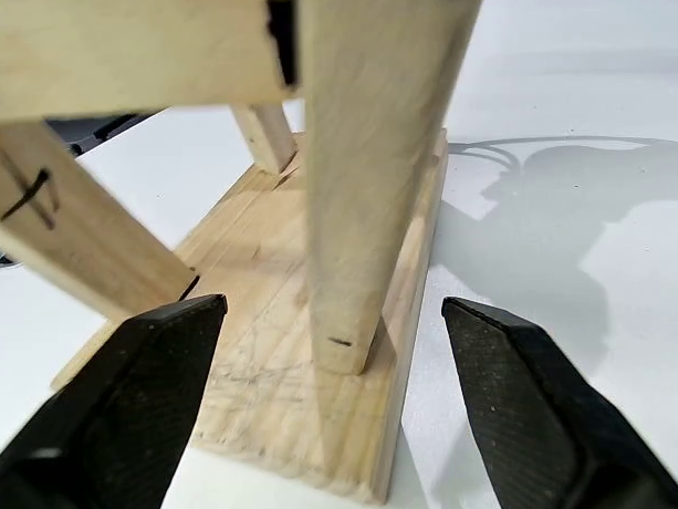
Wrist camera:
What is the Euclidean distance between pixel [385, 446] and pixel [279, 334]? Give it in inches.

About 2.4 inches apart.

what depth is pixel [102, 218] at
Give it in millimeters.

The camera is 133 millimeters from pixel [102, 218].

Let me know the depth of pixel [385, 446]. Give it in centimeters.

Looks like 10.9 centimeters.

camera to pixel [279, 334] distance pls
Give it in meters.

Its depth is about 0.144 meters.

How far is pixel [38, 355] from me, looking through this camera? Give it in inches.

About 7.2 inches from the camera.

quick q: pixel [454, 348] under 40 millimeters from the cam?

no

